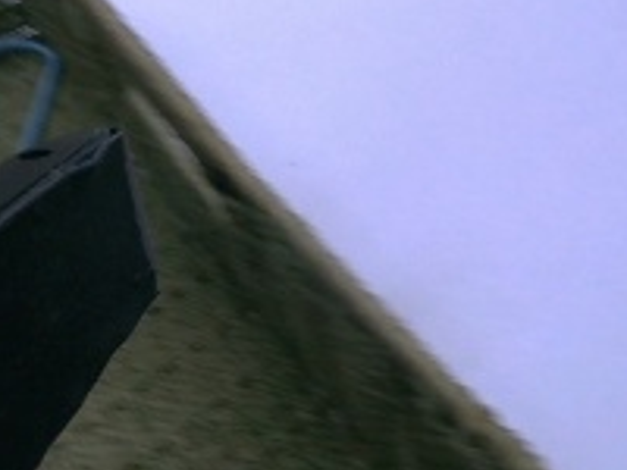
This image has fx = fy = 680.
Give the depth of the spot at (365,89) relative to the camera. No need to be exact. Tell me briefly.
Somewhere near 36 centimetres.
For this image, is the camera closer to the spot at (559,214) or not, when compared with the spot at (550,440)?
No.
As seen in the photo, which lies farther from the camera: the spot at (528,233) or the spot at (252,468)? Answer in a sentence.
I'd go with the spot at (528,233).
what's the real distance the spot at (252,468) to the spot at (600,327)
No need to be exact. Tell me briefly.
Roughly 14 centimetres.
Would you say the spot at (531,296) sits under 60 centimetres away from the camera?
Yes.
